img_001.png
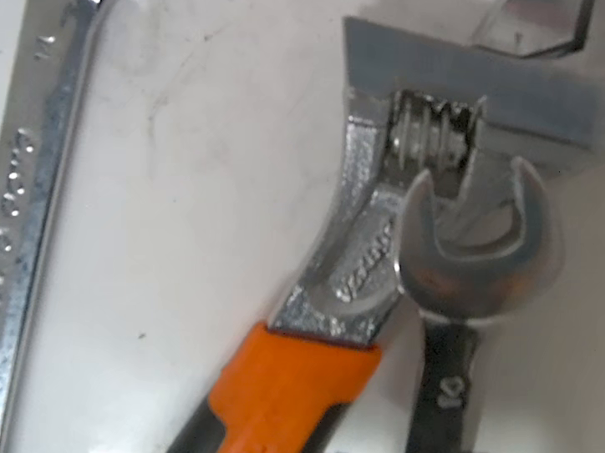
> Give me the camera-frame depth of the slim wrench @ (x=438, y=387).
10.7 centimeters.
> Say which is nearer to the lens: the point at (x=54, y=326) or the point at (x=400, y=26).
The point at (x=400, y=26).
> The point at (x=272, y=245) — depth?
11.5 centimeters.
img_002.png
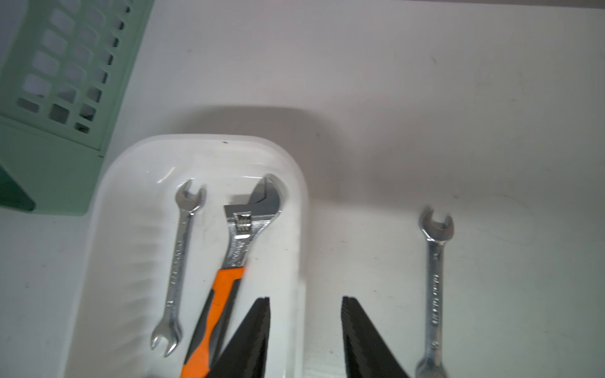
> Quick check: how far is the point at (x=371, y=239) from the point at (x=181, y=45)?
29.8 centimeters.
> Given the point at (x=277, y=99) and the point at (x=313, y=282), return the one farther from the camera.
The point at (x=277, y=99).
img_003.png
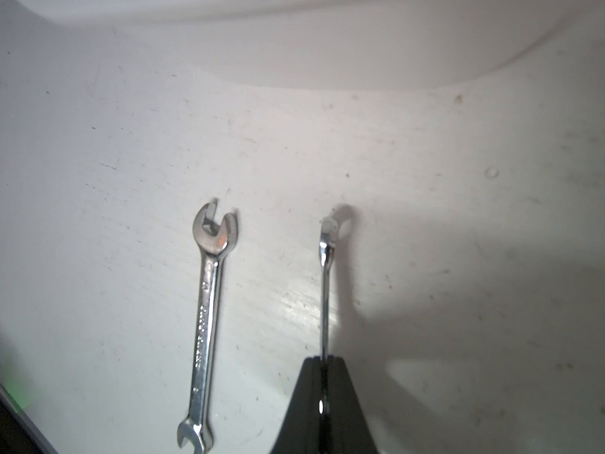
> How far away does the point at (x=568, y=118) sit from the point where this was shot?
6.4 centimeters.
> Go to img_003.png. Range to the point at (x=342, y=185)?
9.3 centimeters.
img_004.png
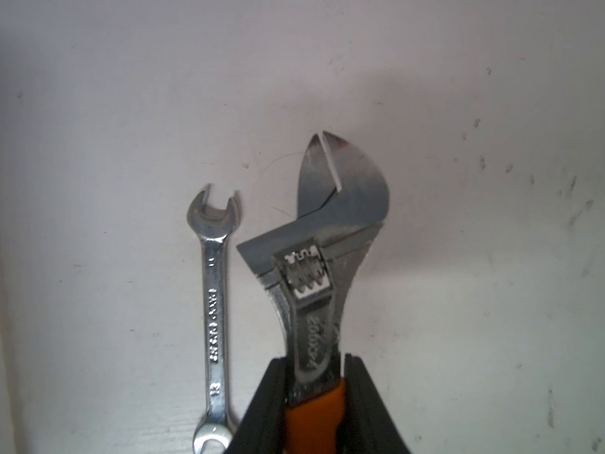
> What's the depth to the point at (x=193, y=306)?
15.3 centimeters.
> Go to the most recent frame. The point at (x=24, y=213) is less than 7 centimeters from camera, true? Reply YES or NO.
NO.
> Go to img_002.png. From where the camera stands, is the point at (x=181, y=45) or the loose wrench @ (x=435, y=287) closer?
The loose wrench @ (x=435, y=287).
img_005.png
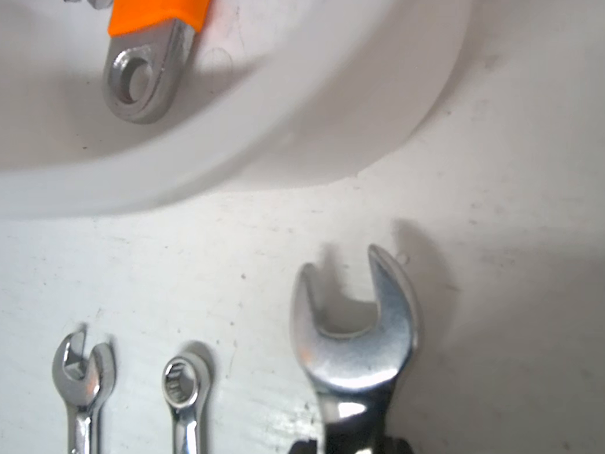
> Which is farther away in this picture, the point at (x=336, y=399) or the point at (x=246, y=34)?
The point at (x=246, y=34).
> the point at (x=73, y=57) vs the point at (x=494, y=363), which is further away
The point at (x=73, y=57).
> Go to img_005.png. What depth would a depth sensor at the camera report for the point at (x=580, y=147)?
7.7 centimeters.
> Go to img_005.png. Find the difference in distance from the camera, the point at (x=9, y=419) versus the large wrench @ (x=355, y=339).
6.2 centimeters.
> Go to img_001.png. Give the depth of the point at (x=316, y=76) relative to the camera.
10.8 centimeters.
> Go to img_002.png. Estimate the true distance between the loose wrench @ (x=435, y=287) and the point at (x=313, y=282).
11.1 centimeters.
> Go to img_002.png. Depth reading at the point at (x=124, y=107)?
24.4 centimeters.
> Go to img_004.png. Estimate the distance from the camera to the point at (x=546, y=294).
15.4 centimeters.
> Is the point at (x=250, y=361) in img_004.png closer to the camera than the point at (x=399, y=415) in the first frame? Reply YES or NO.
NO.
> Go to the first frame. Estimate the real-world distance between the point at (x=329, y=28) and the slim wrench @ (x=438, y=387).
6.8 centimeters.
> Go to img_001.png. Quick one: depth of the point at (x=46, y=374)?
12.6 centimeters.
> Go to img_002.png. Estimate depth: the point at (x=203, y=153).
19.7 centimeters.
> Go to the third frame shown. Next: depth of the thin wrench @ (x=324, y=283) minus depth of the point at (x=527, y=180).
2.7 centimeters.
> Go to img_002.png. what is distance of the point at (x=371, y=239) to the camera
20.2 centimeters.
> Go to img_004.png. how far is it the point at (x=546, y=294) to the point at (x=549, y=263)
1.8 centimeters.
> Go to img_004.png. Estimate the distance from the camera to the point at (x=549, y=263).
15.5 centimeters.
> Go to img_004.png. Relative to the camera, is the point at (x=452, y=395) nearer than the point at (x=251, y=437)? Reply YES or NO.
NO.
